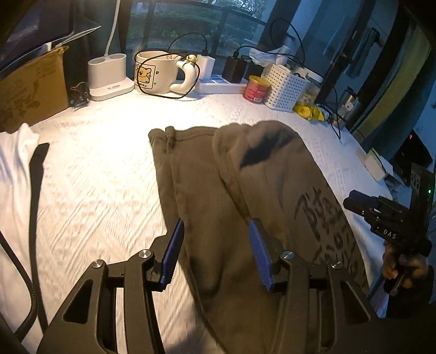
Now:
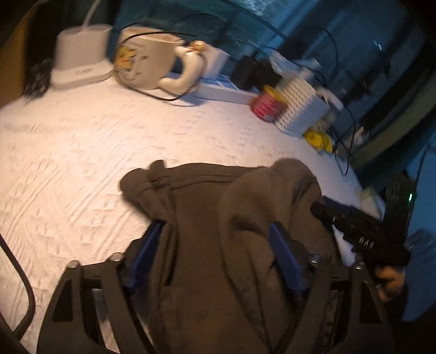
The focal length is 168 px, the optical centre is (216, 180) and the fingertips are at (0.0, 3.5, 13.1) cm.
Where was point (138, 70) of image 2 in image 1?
[154, 82]
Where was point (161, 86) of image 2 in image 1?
[171, 90]
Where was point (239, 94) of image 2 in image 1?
[231, 86]
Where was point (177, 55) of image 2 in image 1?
[178, 67]
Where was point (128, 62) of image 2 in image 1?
[146, 77]
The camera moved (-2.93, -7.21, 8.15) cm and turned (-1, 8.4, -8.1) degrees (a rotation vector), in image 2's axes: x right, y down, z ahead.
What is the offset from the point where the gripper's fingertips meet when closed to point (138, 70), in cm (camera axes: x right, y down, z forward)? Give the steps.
Same point in image 1: (154, 82)
Lens distortion: too large to triangulate
Estimated depth ≈ 17.2 cm
Right of the camera ≈ -10.4 cm
Down from the camera ≈ -14.7 cm
Offset = (right, down, depth) − fingertips = (-10.4, -14.7, 17.2) − (0.0, 3.5, 13.1) = (-10.4, -18.2, 4.1) cm
Is that point where the fingertips would close? no
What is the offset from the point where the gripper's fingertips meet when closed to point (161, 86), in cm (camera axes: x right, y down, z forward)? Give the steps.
Same point in image 1: (171, 90)
Lens distortion: too large to triangulate
Estimated depth ≈ 21.2 cm
Right of the camera ≈ -8.2 cm
Down from the camera ≈ -14.0 cm
Offset = (right, down, depth) − fingertips = (-8.2, -14.0, 21.2) − (0.0, 3.5, 13.1) = (-8.2, -17.5, 8.1) cm
Is that point where the fingertips would close? no
